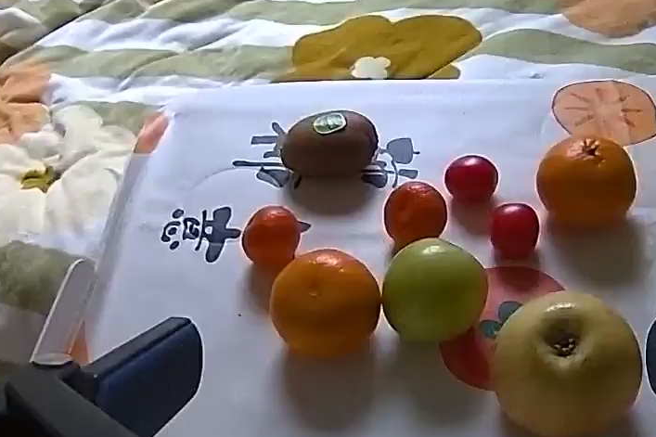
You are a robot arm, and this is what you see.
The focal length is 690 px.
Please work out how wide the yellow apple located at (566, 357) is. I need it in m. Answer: ~0.069 m
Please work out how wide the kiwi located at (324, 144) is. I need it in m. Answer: ~0.044 m
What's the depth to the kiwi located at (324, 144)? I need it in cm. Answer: ~45.4 cm
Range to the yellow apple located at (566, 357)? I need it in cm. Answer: ~29.8 cm
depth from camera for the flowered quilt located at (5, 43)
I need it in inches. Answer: ~39.5 in
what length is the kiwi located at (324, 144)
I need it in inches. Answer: ~2.6 in
